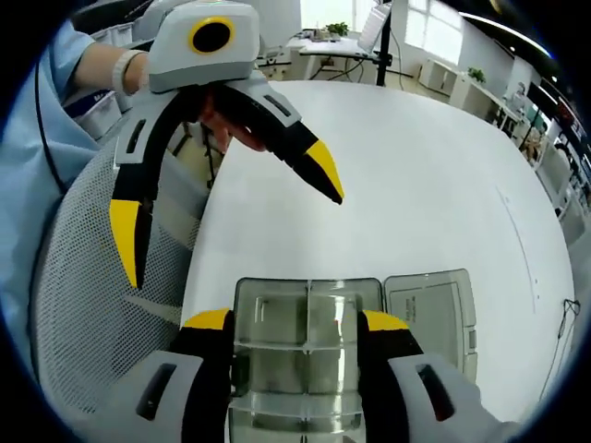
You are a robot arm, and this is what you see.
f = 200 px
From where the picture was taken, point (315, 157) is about 0.132 metres away.
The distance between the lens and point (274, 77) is 2.721 metres.
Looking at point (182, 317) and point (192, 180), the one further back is point (192, 180).
